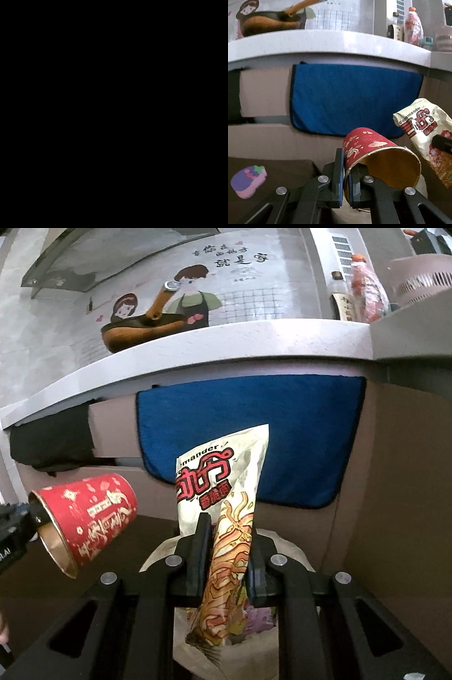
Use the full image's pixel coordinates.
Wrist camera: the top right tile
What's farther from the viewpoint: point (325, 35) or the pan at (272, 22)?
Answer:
The pan at (272, 22).
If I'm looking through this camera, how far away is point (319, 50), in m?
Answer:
0.269 m.
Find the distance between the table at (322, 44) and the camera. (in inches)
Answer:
10.4 in.
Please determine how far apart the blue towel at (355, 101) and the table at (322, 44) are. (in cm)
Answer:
16.3 cm.
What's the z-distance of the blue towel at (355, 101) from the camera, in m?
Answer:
0.343 m.
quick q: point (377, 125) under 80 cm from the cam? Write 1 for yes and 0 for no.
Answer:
1
